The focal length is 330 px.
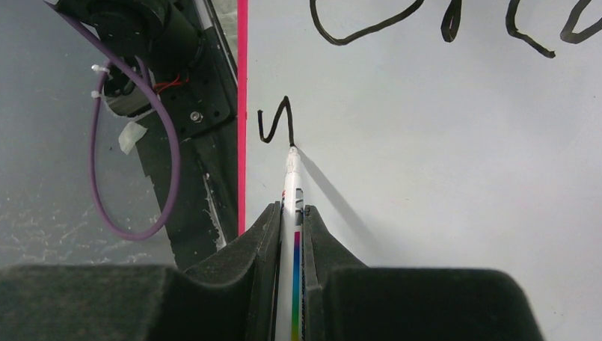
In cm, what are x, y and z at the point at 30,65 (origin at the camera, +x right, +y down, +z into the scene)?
(-34.3, -13.3, 41.2)

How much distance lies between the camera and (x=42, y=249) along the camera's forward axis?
1.173ft

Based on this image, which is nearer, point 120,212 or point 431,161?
point 431,161

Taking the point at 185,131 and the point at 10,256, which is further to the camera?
the point at 10,256

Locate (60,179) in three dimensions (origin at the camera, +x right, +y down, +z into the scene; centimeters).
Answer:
(-27.4, 1.0, 37.0)

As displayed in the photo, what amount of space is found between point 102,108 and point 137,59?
0.276 feet

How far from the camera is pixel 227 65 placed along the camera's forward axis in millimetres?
346

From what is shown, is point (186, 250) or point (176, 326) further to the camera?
point (186, 250)

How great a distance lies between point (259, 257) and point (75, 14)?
26.4 cm

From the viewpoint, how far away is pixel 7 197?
15.03 inches

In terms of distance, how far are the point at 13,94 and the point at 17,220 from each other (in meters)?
0.162

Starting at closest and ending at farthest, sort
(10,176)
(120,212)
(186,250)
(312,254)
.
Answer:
(312,254) < (186,250) < (120,212) < (10,176)

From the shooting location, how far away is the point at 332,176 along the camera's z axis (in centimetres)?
17.8

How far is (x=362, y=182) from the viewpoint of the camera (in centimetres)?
17.5

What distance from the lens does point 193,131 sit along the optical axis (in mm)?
336

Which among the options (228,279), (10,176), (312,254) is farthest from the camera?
(10,176)

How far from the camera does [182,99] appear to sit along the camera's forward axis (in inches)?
13.60

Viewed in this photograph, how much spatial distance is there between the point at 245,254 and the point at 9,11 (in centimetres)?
56.6

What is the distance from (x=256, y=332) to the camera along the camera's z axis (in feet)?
0.239

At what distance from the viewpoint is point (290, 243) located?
0.387ft

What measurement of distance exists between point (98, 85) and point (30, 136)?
10.8cm

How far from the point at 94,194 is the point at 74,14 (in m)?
0.187

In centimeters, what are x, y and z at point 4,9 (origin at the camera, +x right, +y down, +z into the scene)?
(-40.0, -21.8, 44.2)
